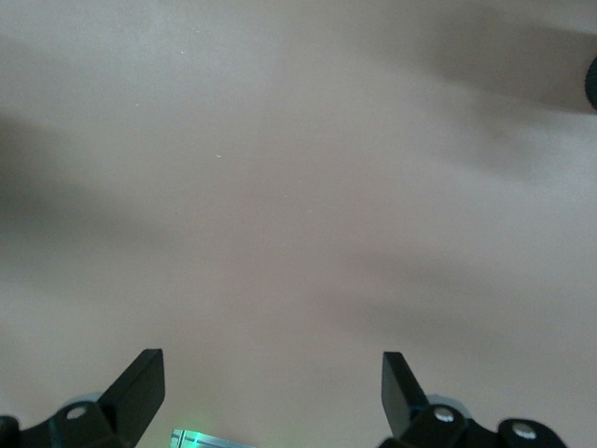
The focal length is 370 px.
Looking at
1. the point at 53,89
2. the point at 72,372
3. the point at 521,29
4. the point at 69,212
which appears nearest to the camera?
the point at 521,29

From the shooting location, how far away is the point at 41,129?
0.530 m

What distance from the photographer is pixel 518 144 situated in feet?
1.683

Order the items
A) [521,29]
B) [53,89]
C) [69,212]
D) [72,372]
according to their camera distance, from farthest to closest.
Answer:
[72,372]
[69,212]
[53,89]
[521,29]

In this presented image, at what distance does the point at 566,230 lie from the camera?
538 millimetres

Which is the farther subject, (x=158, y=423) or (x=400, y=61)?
(x=158, y=423)

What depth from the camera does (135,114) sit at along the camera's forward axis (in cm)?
52.1

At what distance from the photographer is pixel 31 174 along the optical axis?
1.789 feet

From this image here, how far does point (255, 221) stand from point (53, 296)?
35.0cm

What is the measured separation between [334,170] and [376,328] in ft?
0.841

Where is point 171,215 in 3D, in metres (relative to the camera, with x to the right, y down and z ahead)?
(-0.188, -0.012, 0.552)

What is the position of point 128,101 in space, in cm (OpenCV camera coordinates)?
(-23.7, -17.1, 51.7)

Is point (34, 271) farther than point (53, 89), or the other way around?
point (34, 271)

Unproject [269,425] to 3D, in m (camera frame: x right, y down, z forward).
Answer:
(-0.049, 0.345, 0.633)

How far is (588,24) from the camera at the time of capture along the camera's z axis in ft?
1.565

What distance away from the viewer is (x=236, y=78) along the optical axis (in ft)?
1.658

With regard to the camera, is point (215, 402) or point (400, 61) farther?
point (215, 402)

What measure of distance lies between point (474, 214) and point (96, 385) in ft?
2.197

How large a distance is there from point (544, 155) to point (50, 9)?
2.299 ft

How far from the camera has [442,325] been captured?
1.897 ft

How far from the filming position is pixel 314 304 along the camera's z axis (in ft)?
1.894

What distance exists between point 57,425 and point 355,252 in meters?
0.479

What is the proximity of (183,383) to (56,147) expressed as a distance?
1.367 feet
